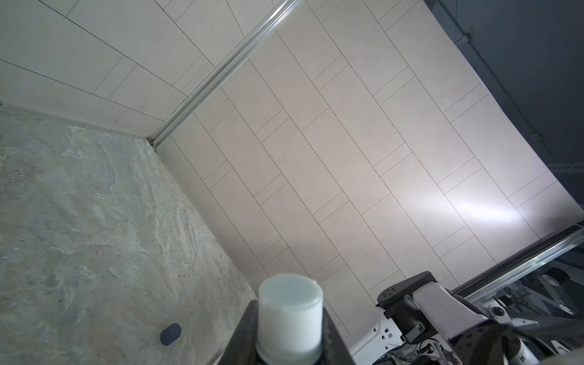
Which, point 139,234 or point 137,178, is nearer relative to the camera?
point 139,234

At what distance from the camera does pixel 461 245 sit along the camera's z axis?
25.82 inches

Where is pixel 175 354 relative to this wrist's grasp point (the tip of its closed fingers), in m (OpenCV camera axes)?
(-0.193, 0.222, 0.277)

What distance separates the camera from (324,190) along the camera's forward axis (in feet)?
2.319

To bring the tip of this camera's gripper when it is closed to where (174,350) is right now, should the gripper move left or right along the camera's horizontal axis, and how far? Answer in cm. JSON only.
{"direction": "left", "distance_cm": 19.6}

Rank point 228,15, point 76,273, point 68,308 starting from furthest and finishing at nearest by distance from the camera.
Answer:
point 228,15, point 76,273, point 68,308

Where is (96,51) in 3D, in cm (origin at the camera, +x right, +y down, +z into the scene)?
(-39.3, -28.5, 43.5)

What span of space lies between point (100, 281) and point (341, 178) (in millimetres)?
646

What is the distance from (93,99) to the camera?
0.508 metres

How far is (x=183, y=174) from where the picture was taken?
770 mm

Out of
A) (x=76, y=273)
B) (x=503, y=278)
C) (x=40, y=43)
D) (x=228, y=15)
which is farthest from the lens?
(x=503, y=278)

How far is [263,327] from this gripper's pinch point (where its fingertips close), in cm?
2.6

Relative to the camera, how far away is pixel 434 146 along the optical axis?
64.8 centimetres

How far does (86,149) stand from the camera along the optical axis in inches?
18.77

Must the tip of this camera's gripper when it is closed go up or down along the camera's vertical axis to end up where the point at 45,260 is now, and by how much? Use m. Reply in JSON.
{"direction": "down", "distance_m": 0.040}

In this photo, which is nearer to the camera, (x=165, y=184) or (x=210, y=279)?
(x=210, y=279)

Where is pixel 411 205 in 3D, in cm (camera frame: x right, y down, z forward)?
(42.9, 3.4, 67.0)

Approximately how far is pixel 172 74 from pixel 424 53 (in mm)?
767

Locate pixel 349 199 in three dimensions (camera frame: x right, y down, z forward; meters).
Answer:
(0.233, 0.020, 0.697)

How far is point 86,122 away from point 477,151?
44.62 inches

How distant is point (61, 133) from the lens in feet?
1.472

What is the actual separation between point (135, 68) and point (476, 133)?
98.6 centimetres

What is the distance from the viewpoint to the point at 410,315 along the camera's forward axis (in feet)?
1.276

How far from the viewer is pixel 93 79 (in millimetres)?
472

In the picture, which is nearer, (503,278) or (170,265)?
(170,265)

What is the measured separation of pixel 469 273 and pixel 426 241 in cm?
16.0

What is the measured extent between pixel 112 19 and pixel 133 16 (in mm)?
39
